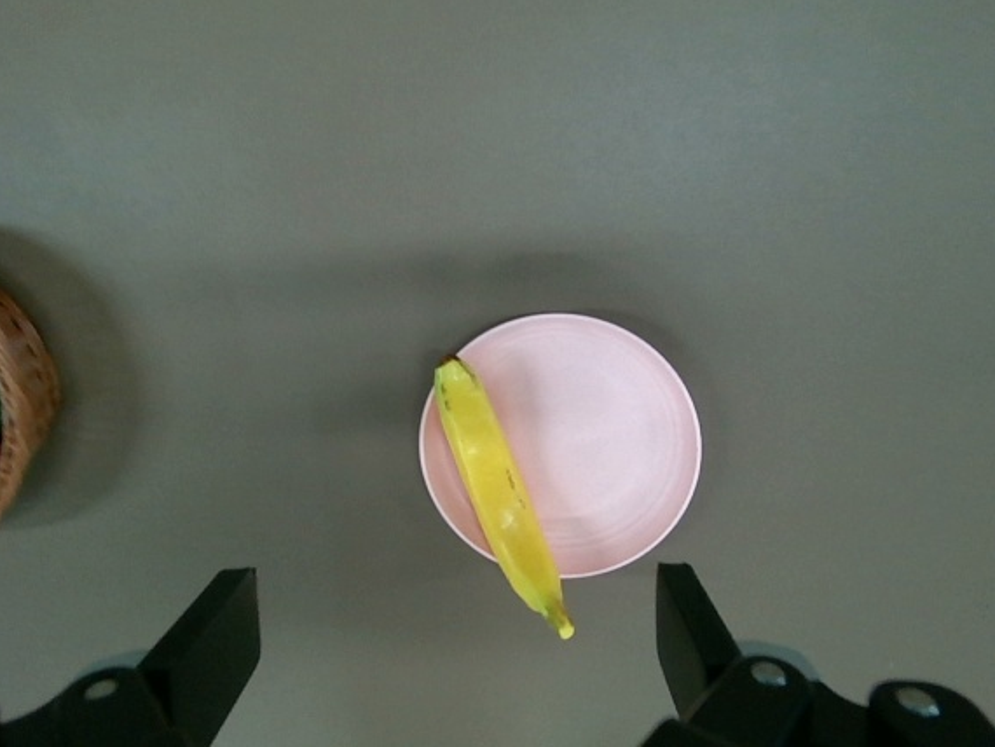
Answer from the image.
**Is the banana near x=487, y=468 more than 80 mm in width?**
Nope

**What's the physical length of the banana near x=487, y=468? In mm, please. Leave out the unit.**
187

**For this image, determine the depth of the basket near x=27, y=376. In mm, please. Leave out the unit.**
478

